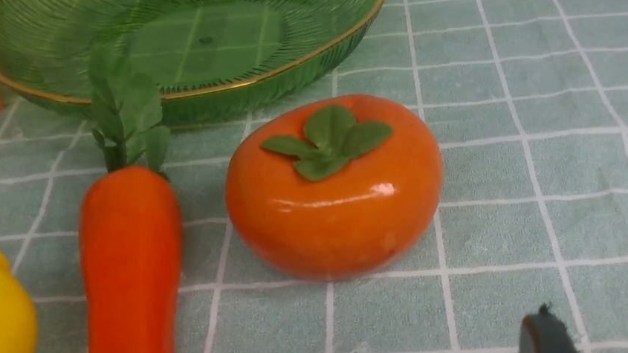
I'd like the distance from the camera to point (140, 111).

Approximately 31.6 cm

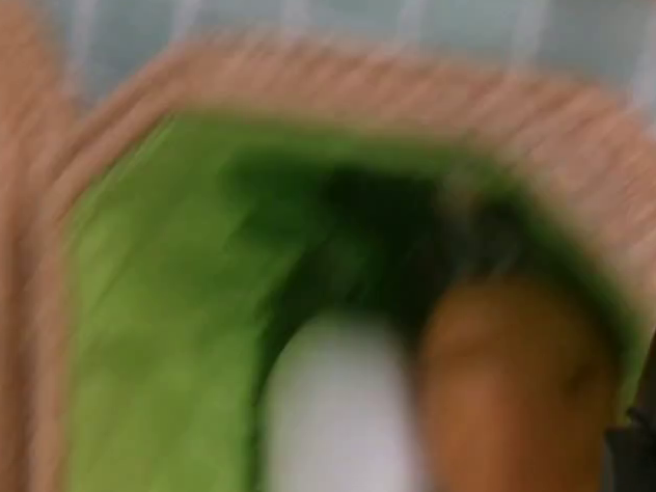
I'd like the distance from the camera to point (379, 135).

Approximately 19.0 cm

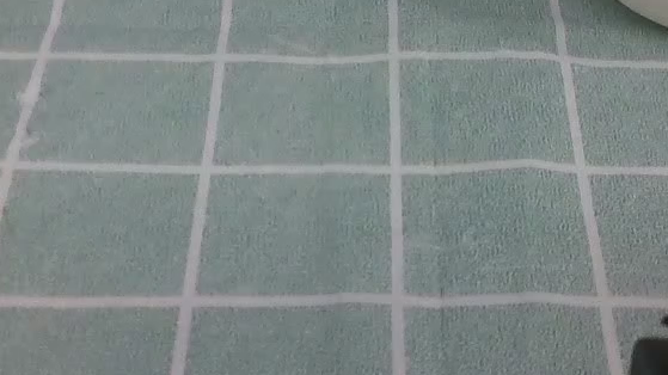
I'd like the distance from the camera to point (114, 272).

Approximately 25.4 cm

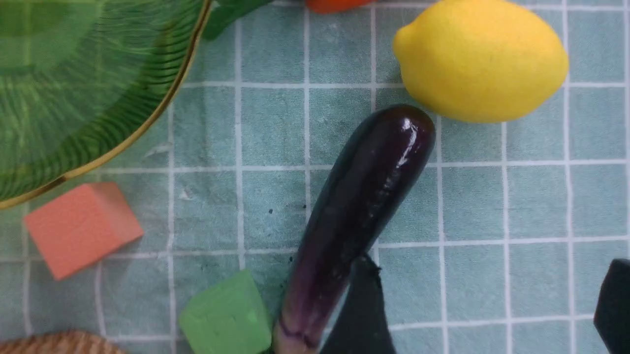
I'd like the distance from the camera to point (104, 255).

Approximately 23.0 cm

